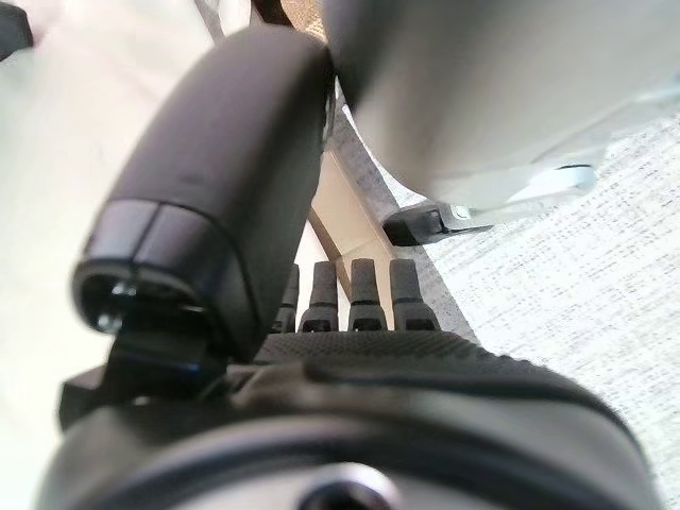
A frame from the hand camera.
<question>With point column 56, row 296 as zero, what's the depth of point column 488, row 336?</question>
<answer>388 millimetres</answer>
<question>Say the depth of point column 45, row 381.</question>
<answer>222 millimetres</answer>
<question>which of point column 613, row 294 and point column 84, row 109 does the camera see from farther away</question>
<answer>Point column 613, row 294</answer>
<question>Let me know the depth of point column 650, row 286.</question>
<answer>550 millimetres</answer>
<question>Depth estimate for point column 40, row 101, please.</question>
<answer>268 millimetres</answer>
